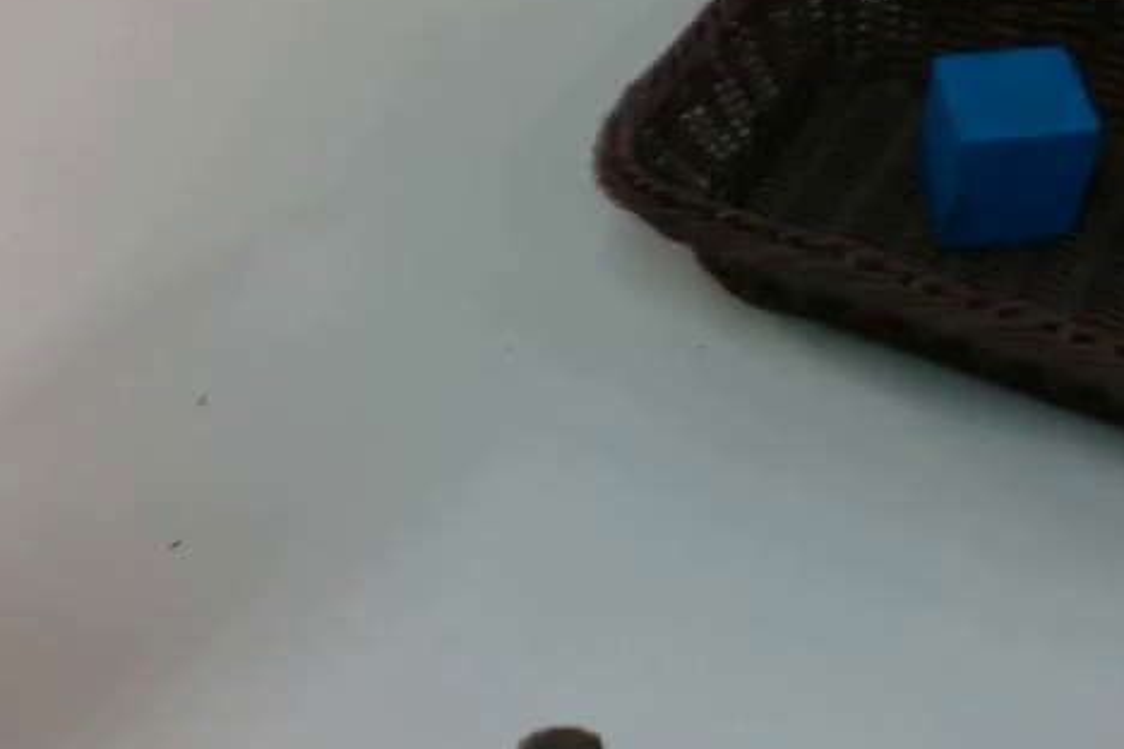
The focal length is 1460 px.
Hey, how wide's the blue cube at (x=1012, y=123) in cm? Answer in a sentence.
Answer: Side to side, the width of the blue cube at (x=1012, y=123) is about 6.6 cm.
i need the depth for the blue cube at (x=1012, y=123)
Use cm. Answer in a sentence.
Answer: The distance from the camera to the blue cube at (x=1012, y=123) comes out to 51.4 cm.
